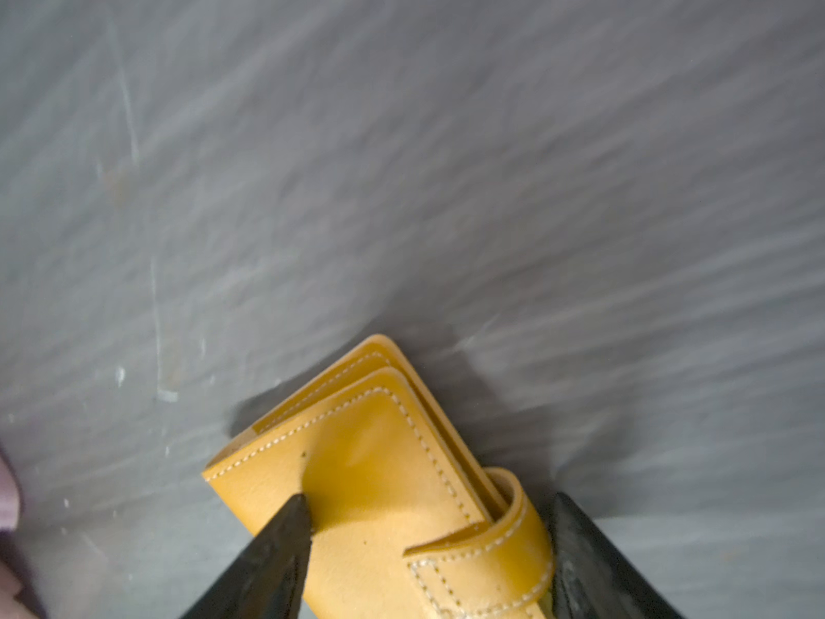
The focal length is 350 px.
jaw tip to the yellow wallet seen at (429, 542) distance (cm)	1
